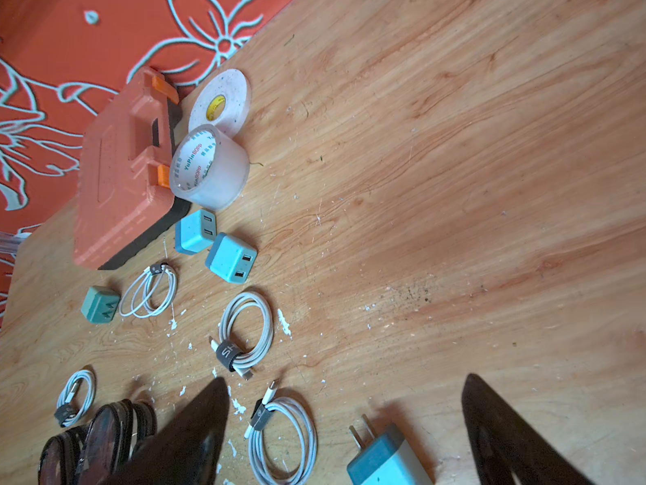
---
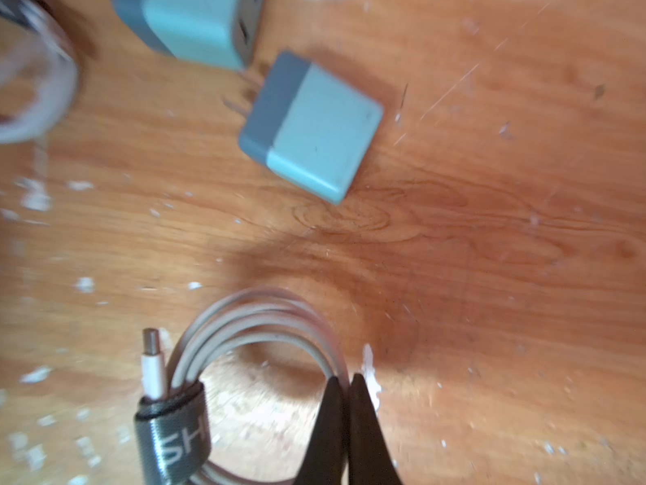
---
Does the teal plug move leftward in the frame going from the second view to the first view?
Yes.

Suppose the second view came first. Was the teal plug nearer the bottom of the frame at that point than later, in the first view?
No.

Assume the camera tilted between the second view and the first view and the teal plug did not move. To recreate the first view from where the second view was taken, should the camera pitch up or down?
Up.

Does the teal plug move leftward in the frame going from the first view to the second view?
No.

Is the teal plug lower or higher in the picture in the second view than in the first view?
Higher.

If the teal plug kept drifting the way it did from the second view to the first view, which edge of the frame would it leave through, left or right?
Left.

